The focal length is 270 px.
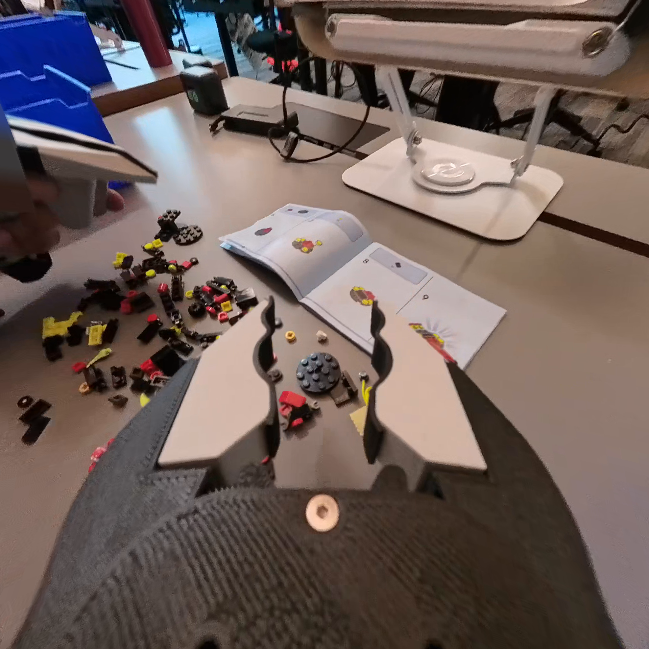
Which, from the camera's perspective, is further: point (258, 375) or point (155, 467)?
point (258, 375)

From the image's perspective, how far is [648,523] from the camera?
13.7cm

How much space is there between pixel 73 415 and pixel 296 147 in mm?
436

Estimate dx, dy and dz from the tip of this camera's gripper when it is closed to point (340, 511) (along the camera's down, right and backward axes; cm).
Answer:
(4.9, 0.3, 10.2)

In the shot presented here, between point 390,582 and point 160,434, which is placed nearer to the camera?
point 390,582

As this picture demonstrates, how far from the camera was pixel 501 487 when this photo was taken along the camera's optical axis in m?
0.058

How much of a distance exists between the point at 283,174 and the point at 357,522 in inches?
16.39

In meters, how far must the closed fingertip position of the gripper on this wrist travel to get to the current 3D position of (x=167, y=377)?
0.132

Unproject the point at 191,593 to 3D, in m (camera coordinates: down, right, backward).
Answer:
(0.040, -0.020, -0.041)

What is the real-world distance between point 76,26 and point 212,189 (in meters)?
0.581

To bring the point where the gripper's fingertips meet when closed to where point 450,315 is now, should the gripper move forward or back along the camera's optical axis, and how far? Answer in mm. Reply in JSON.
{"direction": "forward", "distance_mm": 66}

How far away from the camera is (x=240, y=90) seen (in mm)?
627

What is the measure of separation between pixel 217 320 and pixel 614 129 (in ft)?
9.869

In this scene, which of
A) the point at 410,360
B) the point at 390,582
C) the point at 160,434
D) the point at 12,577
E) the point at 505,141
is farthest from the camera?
the point at 505,141

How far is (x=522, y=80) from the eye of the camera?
0.609ft

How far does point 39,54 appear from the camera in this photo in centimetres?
54.1

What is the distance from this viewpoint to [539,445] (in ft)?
0.531

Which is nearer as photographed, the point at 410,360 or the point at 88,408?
the point at 410,360

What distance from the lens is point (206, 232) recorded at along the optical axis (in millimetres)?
310

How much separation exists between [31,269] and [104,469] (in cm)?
28.7

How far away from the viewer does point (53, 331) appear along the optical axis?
23.2cm

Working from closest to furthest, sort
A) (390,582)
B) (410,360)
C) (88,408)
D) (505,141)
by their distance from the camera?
1. (390,582)
2. (410,360)
3. (88,408)
4. (505,141)

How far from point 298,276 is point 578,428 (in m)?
0.218

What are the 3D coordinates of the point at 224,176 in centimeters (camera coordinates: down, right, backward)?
(-21.0, -14.1, -38.6)

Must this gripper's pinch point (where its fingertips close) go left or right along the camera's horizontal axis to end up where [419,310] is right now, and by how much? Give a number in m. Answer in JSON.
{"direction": "right", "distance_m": 0.078}

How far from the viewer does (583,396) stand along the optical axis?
0.578 ft

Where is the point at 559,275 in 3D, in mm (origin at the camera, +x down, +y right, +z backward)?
(-42, 205, -237)
